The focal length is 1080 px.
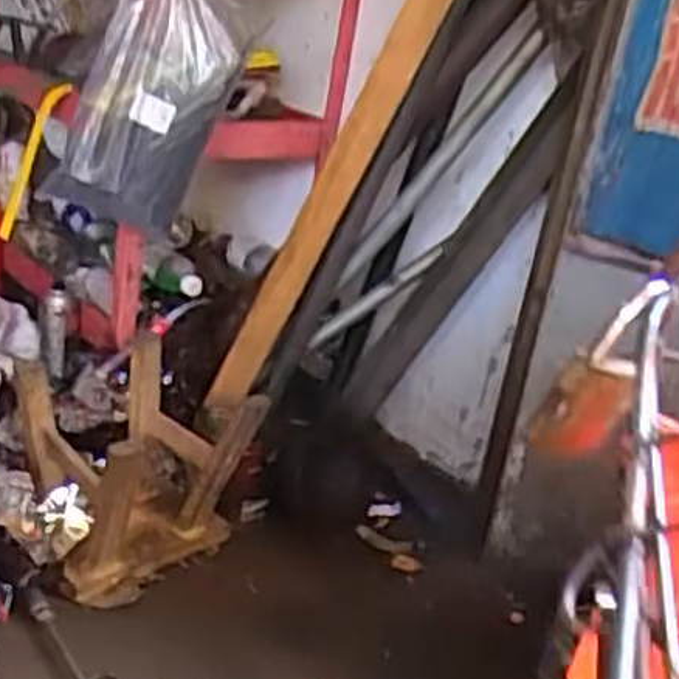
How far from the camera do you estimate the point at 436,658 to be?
3.977 feet

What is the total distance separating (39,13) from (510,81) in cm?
100.7

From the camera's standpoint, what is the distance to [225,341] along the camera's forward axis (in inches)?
62.01

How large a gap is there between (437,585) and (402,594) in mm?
49

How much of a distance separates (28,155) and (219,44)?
802mm

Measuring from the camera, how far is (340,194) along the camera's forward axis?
137.9 centimetres

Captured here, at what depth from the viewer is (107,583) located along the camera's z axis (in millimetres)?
1193

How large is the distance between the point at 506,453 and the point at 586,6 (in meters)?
0.51

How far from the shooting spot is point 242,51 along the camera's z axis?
1382 millimetres

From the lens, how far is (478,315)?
1.45 metres

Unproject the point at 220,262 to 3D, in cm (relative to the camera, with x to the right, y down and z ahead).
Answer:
(-20.1, -13.0, 181.1)

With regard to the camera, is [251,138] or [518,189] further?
[251,138]

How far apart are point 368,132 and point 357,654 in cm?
60.5

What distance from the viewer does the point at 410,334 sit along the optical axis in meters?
1.52

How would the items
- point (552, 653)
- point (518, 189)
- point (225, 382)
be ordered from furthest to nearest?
point (225, 382), point (518, 189), point (552, 653)

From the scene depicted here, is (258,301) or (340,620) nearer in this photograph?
(340,620)

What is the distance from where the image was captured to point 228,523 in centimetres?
134.6

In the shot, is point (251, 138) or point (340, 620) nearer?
point (340, 620)

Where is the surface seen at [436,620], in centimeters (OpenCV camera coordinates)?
(10.9, 32.6, 127.3)

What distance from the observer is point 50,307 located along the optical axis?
1.67 m

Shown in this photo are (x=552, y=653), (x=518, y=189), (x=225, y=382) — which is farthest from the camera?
(x=225, y=382)

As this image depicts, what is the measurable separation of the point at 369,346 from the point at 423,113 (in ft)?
1.09

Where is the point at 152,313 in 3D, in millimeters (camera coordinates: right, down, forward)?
(-292, -41, 1663)
